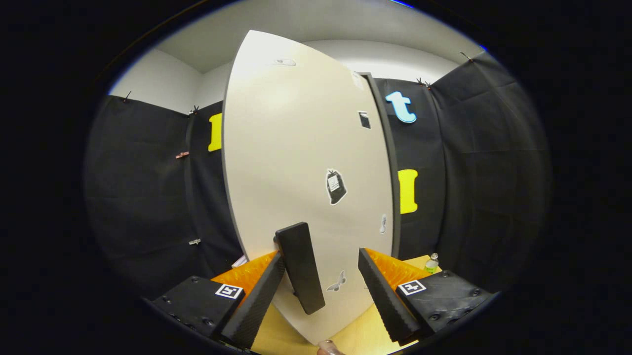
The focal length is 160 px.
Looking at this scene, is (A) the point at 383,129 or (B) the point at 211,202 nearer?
(A) the point at 383,129

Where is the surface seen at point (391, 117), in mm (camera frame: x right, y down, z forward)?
(413, -443, 795)

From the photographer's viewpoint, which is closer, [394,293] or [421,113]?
[394,293]

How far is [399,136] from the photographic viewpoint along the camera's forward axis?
803 mm

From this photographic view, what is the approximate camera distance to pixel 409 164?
2.671 feet

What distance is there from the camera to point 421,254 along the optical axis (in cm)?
84.8

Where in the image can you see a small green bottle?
[432, 264]

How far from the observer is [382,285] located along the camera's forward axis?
77mm

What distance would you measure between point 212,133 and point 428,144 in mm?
1336

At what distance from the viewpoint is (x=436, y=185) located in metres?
0.811

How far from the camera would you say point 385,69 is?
78.9 cm

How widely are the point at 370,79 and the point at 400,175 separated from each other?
64.6cm

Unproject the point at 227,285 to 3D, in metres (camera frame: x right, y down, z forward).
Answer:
(-0.056, 0.071, 0.067)

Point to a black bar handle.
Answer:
(300,268)

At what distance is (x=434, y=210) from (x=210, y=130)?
153.4 centimetres

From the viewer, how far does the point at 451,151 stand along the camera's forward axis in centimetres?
73.7

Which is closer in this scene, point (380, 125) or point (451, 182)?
point (380, 125)

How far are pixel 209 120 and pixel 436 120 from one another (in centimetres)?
148.4

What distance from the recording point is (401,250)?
2.814 feet
